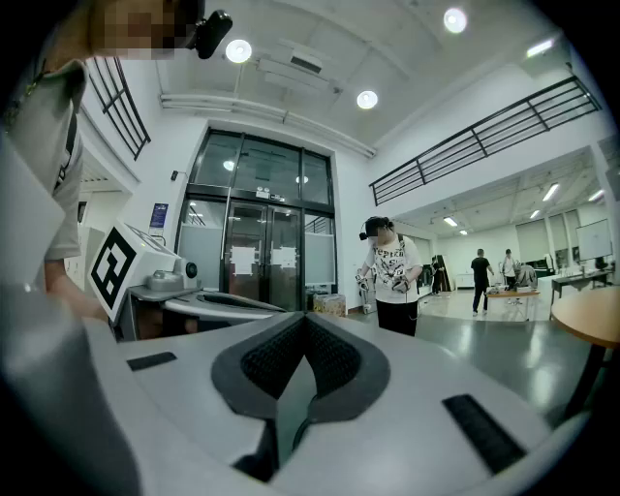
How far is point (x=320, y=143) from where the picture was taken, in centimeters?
377.1 centimeters
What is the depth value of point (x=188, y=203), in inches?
100.3 inches
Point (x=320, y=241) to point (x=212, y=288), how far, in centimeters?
263.0 centimeters
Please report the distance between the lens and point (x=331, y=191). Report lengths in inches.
160.3 inches
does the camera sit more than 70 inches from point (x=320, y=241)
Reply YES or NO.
YES
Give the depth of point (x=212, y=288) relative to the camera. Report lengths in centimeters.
250.4 centimeters
